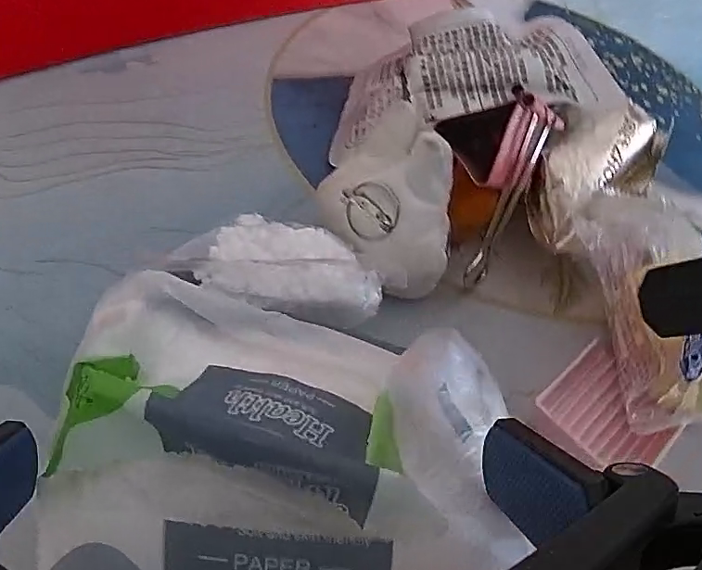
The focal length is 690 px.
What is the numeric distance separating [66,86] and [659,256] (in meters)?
0.259

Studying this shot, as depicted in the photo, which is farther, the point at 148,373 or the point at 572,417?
the point at 572,417

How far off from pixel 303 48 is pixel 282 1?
0.114 feet

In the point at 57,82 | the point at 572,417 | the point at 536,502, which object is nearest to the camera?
the point at 536,502

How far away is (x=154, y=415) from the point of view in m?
0.130

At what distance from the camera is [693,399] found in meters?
0.183

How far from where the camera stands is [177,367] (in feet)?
0.457

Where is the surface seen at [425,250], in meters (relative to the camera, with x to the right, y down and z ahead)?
(0.023, -0.011, 0.216)

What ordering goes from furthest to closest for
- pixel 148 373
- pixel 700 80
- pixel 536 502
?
pixel 700 80 → pixel 148 373 → pixel 536 502

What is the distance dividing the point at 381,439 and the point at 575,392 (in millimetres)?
97

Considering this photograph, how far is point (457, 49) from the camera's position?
0.263m

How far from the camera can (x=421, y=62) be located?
265mm

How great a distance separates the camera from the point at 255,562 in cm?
12.4

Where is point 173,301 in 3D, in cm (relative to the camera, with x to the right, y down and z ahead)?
(-3.9, 0.4, 15.0)

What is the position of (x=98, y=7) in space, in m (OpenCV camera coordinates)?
(-0.113, -0.128, 0.285)

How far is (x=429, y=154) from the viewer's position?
0.684ft

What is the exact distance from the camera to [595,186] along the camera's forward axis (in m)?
0.248

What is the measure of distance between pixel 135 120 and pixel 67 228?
67mm

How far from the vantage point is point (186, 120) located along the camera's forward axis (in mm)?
285

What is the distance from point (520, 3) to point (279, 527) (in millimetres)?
361

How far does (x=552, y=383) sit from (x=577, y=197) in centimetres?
7.6

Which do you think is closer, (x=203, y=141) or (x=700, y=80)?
(x=203, y=141)

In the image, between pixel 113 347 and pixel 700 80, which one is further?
pixel 700 80
